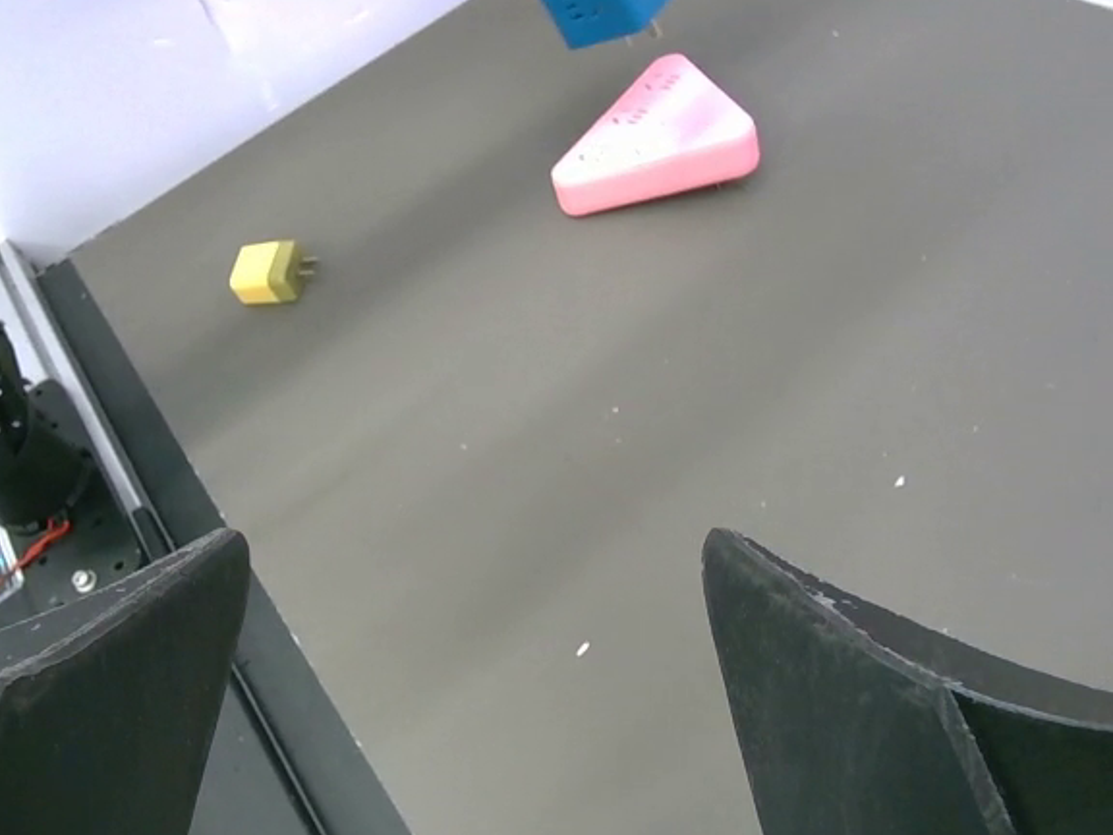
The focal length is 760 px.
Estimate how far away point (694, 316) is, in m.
0.472
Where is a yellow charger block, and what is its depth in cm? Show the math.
Location: (269, 275)
Edges: (232, 272), (312, 272)
Apparent span = 312 − 232 = 80 px
Physical span ≈ 5.6 cm
Distance from the camera = focal length × physical span / apparent span = 760 × 5.6 / 80 = 53.2 cm
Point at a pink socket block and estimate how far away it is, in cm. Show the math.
Location: (673, 136)
Edges: (569, 150), (739, 108)
Apparent span = √((739 − 569)² + (150 − 108)²) = 175 px
Physical span ≈ 11.5 cm
Distance from the camera = focal length × physical span / apparent span = 760 × 11.5 / 175 = 49.9 cm
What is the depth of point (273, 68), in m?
0.719
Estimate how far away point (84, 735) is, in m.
0.088
